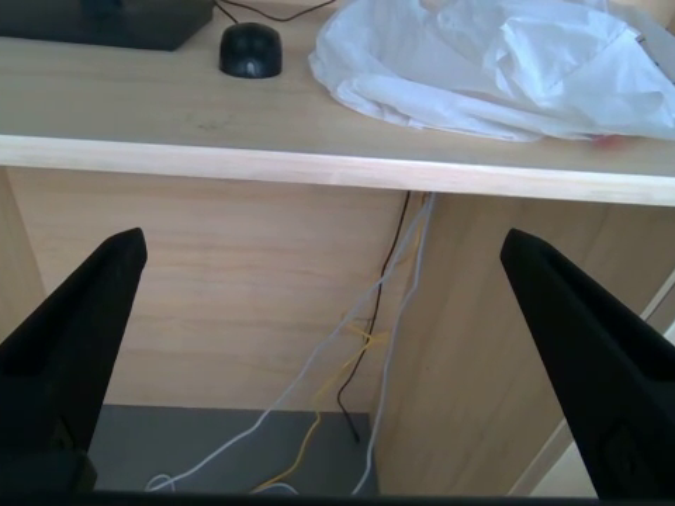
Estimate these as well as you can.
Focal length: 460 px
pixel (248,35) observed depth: 0.390 metres
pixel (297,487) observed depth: 1.093 metres
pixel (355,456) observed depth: 1.164 metres
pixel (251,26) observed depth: 0.401 metres
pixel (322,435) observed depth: 1.184 metres
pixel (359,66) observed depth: 0.352 metres
